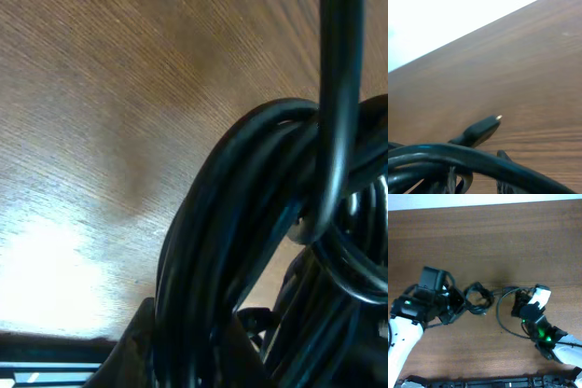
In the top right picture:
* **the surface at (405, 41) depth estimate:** 613 millimeters.
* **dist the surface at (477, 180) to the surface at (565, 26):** 314 millimeters.
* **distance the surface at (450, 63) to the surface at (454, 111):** 200 millimeters.
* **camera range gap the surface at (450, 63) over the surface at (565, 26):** 162 millimeters.
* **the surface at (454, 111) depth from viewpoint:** 349 millimeters.
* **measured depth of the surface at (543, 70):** 294 millimeters.
